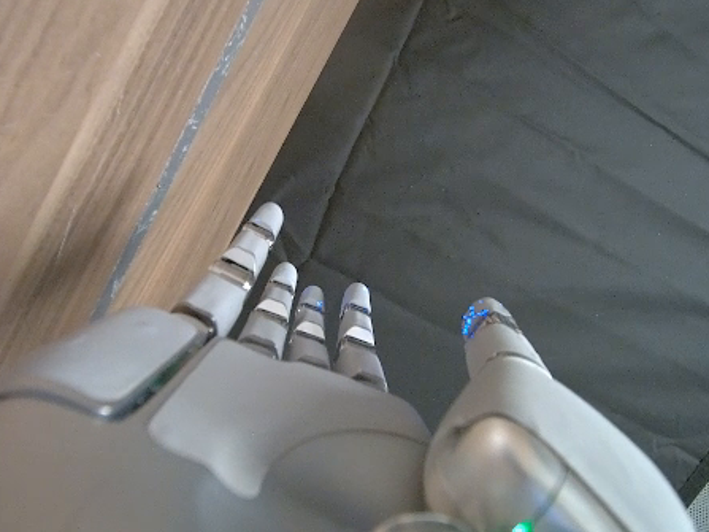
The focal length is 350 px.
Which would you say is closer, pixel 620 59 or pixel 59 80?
pixel 59 80

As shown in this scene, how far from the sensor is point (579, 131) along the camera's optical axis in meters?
0.52

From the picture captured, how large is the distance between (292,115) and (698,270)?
0.63m

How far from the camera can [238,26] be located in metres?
0.23

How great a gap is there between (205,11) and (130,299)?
0.20 m

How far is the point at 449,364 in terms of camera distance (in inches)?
21.41

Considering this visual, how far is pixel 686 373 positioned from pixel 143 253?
2.512 ft

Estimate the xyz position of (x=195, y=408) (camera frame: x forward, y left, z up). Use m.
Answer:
(0.059, 0.028, -0.023)

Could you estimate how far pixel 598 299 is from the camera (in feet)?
1.80

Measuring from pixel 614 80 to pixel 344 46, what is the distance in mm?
375

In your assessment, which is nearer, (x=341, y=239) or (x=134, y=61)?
(x=134, y=61)

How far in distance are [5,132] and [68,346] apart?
101mm

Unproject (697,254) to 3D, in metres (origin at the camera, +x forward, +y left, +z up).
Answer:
(0.555, -0.511, 0.014)

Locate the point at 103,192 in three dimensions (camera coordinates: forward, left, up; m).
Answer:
(0.178, 0.130, 0.035)

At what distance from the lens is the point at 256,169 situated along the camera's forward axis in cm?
42.7

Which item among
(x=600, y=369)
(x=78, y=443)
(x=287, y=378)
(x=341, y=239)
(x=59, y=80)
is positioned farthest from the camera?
(x=600, y=369)

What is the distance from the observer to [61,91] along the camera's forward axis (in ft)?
0.42

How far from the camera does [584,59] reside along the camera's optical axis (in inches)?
20.09

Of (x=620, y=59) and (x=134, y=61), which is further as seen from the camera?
(x=620, y=59)

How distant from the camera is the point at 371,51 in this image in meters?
0.49

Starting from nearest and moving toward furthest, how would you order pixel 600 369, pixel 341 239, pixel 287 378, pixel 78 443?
pixel 78 443, pixel 287 378, pixel 341 239, pixel 600 369

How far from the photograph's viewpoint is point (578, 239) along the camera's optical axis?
1.764 feet

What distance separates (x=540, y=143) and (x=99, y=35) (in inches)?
20.91
